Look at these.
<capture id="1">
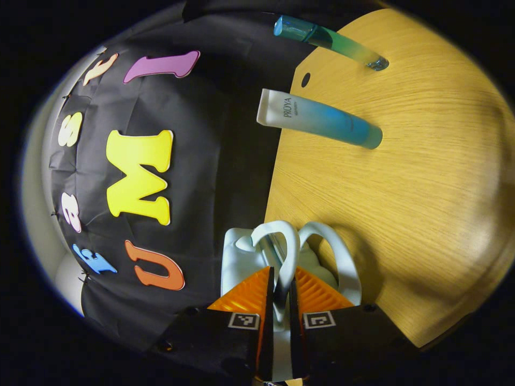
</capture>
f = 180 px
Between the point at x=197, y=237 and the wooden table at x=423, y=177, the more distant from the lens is the point at x=197, y=237.
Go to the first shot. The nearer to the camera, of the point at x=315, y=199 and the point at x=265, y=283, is the point at x=265, y=283.
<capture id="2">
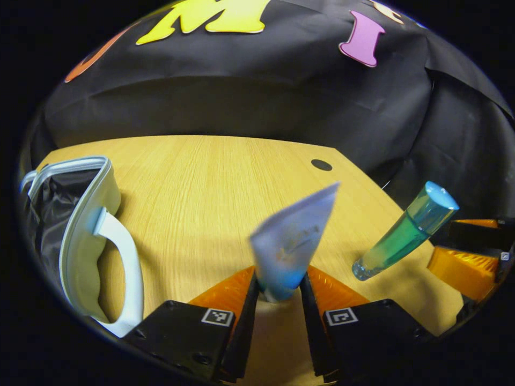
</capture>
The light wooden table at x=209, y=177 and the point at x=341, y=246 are 0.22 m apart.
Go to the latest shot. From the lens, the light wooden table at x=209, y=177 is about 0.26 m away.
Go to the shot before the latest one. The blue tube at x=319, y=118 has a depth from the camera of 0.12 m.
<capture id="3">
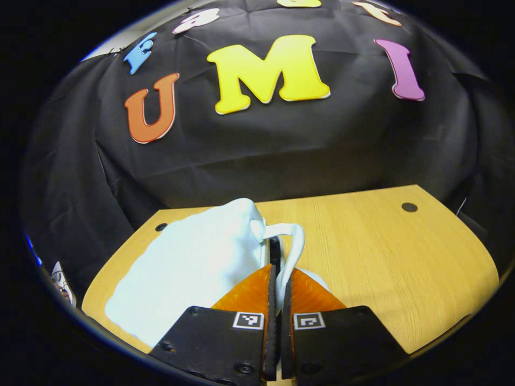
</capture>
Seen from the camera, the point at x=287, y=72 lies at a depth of 0.36 m.
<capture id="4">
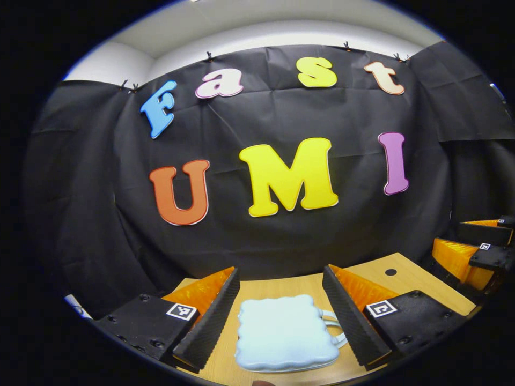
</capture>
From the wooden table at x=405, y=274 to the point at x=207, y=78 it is 1.27 m.
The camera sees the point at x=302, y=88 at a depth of 0.55 m.
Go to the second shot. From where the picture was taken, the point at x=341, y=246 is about 0.19 m away.
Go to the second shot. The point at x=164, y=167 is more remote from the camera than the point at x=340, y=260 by 0.09 m.
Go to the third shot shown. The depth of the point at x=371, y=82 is 0.31 m.
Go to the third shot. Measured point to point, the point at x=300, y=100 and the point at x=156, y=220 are 0.70 m apart.
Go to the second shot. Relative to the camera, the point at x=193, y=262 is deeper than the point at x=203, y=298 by 0.06 m.
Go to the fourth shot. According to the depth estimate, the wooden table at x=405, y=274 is 0.40 m from the camera.
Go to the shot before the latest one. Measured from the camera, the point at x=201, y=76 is 0.42 m away.
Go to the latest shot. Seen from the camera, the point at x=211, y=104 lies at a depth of 0.62 m.
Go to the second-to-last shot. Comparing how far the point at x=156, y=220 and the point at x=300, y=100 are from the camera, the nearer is the point at x=300, y=100.
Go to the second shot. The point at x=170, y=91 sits 0.30 m from the camera.
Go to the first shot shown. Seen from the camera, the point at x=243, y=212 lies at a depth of 0.56 m.
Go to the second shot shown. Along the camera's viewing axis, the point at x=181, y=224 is 0.18 m out.
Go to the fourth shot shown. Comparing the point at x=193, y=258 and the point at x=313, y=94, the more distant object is the point at x=193, y=258.
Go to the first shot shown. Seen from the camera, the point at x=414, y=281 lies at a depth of 0.08 m.
